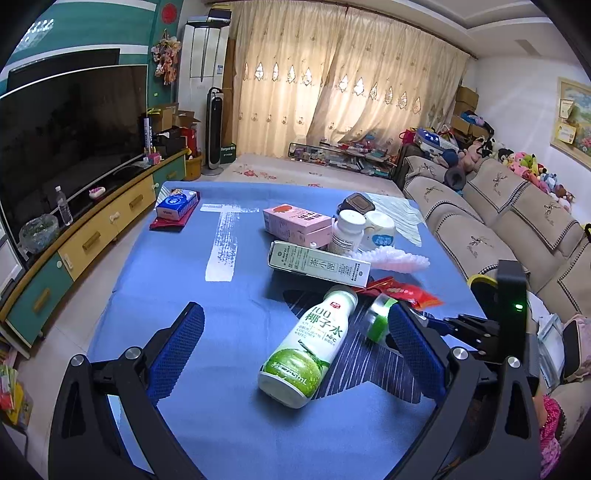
Operator: How far is the surface at (471, 154) from where the picture was taken?
Robot: Approx. 70.0 inches.
Operator: How far is the surface at (209, 250) from where the picture was taken?
Robot: Approx. 13.5 inches.
Operator: How far is the surface at (332, 379) from where the picture was taken?
Robot: Approx. 8.3 inches.
Operator: How far is the surface at (114, 207) from where the picture was taken?
Robot: Approx. 45.6 inches.
Operator: How far is the surface at (172, 347) from where the picture was taken?
Robot: Approx. 3.0 inches.
Operator: How far is the surface at (166, 87) from where the picture was taken?
Robot: Approx. 68.3 inches.
Operator: I want to know how far the surface at (221, 147) is from the camera.
Robot: Approx. 92.2 inches.
